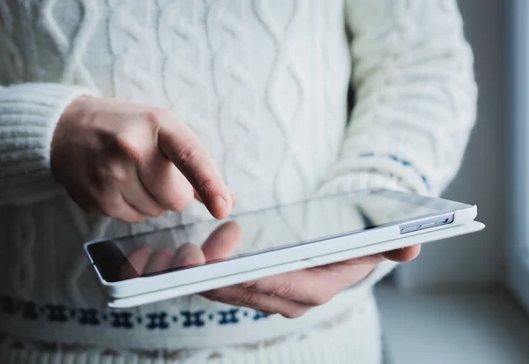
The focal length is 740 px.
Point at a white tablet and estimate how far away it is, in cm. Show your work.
Pixel: (268, 242)
Opposite edges: (95, 274), (473, 207)
Apparent span = √((473 - 95)² + (274 - 207)²) = 384 px
Physical span ≈ 21.4 cm
Distance from the camera = focal length · physical span / apparent span = 740 · 21.4 / 384 = 41.2 cm
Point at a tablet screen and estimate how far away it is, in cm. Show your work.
Pixel: (259, 232)
Opposite edges: (95, 263), (465, 205)
Apparent span = √((465 - 95)² + (263 - 205)²) = 375 px
Physical span ≈ 22.6 cm
Distance from the camera = focal length · physical span / apparent span = 740 · 22.6 / 375 = 44.6 cm
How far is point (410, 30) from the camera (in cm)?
57.4
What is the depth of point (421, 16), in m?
0.572
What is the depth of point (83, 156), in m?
0.436
